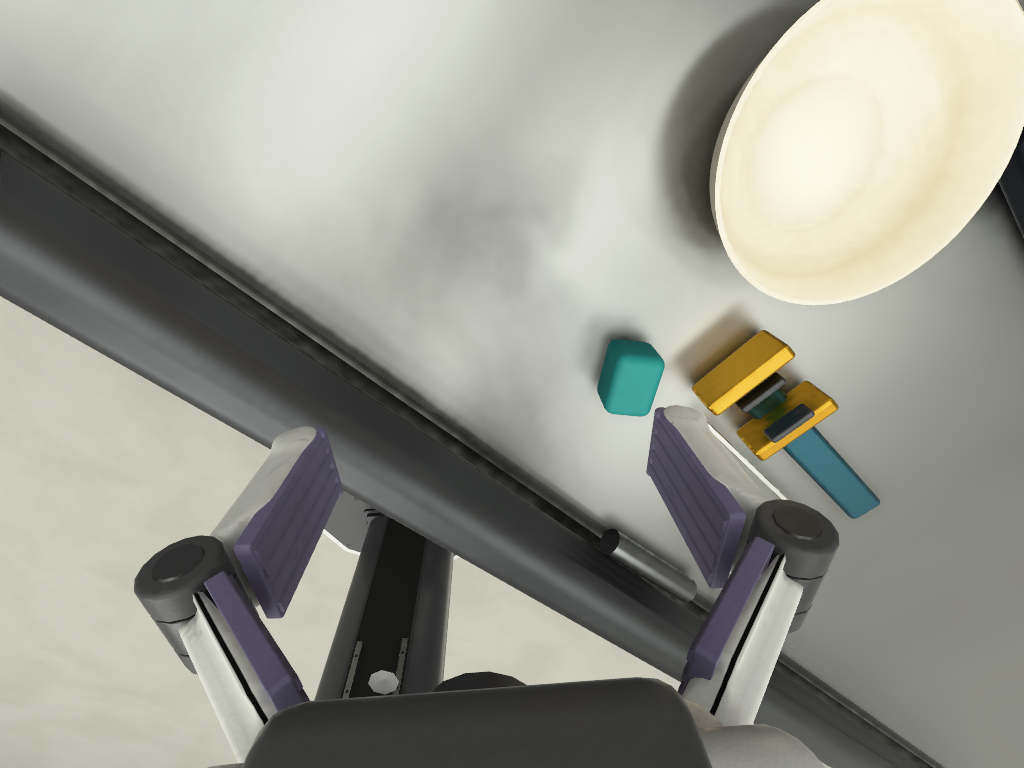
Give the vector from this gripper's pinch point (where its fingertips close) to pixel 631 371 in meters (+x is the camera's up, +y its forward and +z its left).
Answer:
(0.027, 0.123, -0.076)

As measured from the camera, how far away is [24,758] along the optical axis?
83.61 inches

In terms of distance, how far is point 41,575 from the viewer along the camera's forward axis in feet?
5.050

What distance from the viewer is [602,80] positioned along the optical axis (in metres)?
0.215

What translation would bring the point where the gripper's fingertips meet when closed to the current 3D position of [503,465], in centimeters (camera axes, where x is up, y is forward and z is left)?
(-4.2, 19.9, 0.1)

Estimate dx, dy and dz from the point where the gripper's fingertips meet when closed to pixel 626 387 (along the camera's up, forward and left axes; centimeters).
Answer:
(1.8, 12.8, -7.4)

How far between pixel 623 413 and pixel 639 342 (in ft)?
0.151

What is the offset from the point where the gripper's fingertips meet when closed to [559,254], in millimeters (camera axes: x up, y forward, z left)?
(95, 120, -33)

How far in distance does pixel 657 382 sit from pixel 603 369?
3.6 cm

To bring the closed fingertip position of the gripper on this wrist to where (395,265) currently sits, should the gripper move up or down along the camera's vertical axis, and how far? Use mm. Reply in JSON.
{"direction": "up", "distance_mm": 88}

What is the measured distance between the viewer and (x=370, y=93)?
0.213m

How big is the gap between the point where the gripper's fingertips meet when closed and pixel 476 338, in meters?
0.151

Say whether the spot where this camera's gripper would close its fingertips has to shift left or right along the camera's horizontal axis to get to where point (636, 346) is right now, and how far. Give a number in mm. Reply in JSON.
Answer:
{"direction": "right", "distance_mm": 82}

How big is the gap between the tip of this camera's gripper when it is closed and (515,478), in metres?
0.223

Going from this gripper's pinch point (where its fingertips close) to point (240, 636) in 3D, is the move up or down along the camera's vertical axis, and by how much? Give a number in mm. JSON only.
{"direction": "down", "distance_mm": 22}

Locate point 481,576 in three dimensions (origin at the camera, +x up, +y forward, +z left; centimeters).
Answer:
(-72.8, 165.4, 11.5)

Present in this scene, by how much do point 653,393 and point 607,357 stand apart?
3.6cm

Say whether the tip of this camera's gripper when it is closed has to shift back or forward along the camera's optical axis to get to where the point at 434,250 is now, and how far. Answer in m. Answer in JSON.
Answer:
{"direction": "forward", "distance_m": 0.115}

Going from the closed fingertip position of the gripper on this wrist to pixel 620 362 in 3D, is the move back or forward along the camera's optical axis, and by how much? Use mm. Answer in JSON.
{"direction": "forward", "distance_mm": 122}

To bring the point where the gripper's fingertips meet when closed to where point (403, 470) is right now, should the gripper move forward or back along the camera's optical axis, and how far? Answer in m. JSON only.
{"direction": "forward", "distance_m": 0.135}
